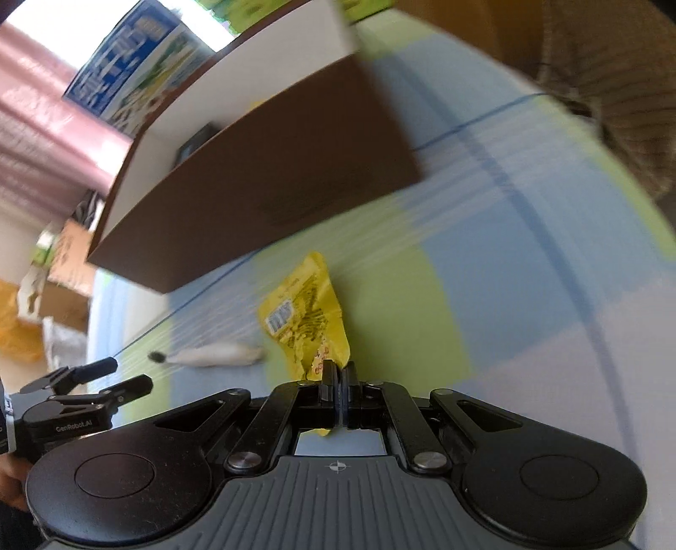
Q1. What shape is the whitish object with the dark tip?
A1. Long and slender

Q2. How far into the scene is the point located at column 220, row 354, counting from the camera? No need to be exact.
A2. Approx. 10 inches.

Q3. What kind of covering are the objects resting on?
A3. A checked cloth in blue, green and white

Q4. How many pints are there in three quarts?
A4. There are six pints in three quarts.

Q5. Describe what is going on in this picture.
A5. A black gripper is closed around or right up against a crinkled yellow packet. A brown open box with a pale inside stands behind it, and a slim whitish item with a dark tip lies to the left. Another gripper, partly in a person's hand, reaches in from the left edge.

